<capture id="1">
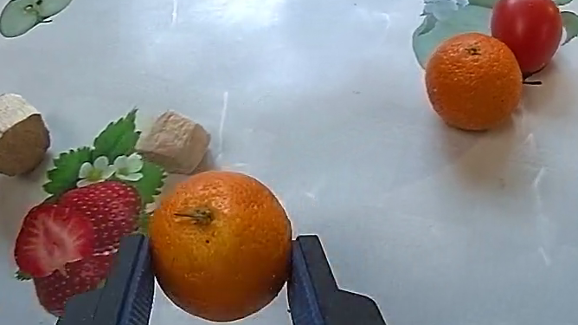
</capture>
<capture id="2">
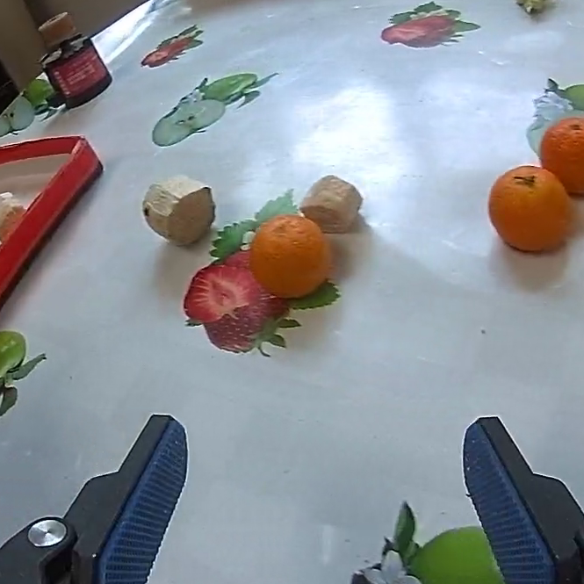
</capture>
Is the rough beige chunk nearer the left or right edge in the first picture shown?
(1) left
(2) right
1
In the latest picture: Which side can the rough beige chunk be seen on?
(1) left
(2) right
1
